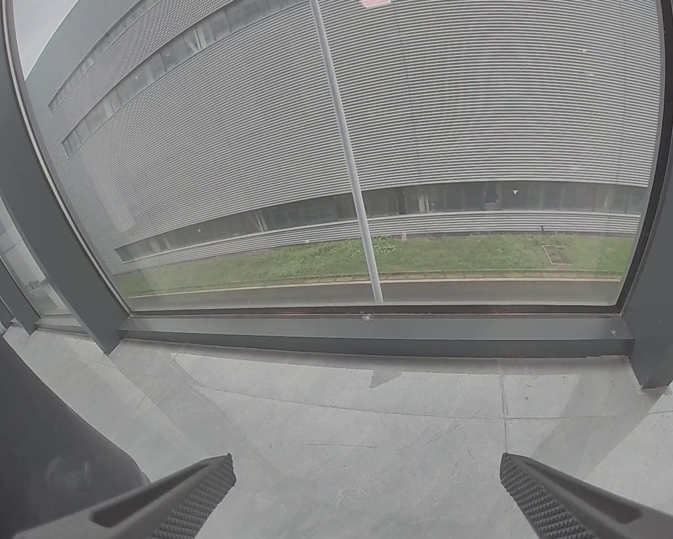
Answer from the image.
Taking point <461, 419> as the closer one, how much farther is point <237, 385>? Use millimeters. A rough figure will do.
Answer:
179
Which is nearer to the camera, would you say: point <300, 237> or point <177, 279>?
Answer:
point <300, 237>
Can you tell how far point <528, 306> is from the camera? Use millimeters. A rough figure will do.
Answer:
450
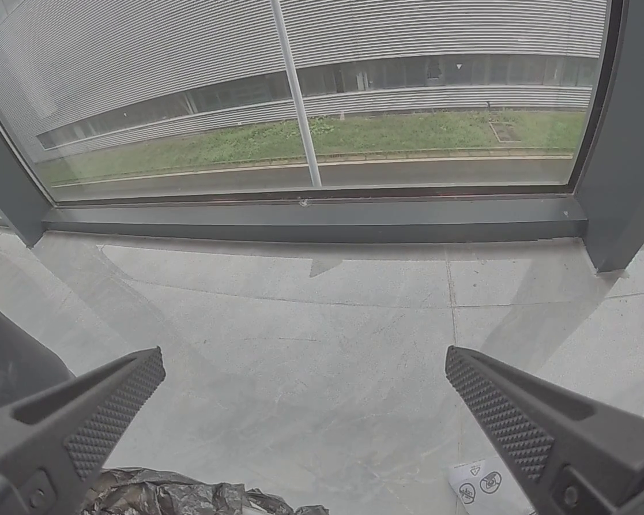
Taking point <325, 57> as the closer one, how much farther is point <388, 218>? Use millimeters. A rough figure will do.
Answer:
124
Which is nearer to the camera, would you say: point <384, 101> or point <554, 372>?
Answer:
point <554, 372>
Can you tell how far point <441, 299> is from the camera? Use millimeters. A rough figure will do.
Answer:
440
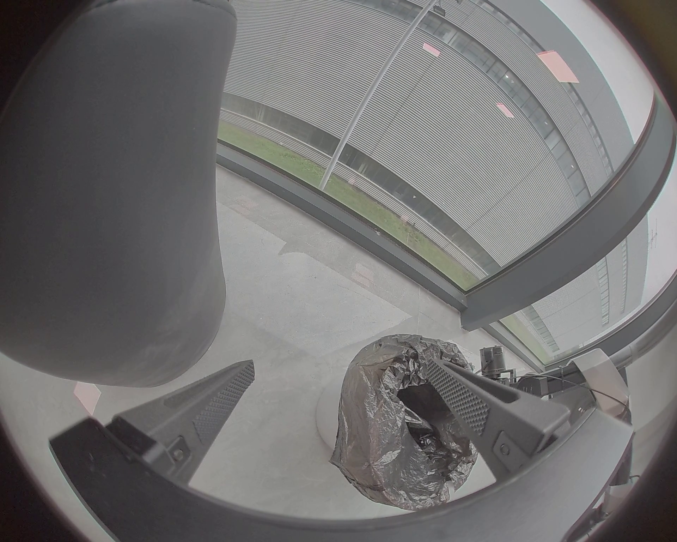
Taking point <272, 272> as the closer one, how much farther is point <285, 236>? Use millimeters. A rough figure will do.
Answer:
76
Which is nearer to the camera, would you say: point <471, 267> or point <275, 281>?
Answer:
point <275, 281>
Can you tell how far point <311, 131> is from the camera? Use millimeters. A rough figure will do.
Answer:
484
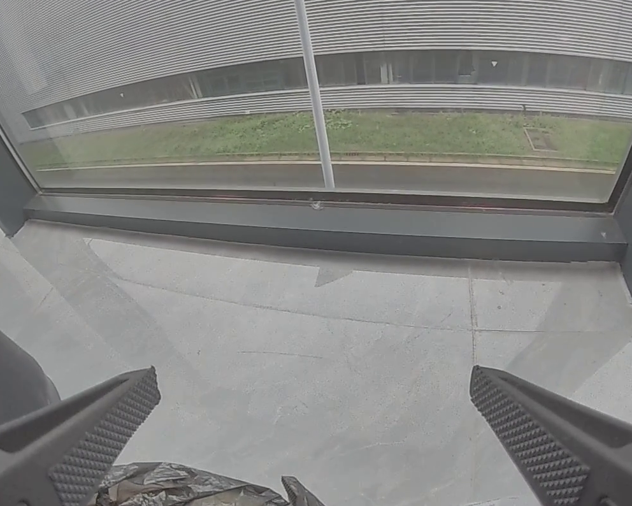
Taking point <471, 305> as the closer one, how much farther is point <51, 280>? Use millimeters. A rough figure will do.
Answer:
162
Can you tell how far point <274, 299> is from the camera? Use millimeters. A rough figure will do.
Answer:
500
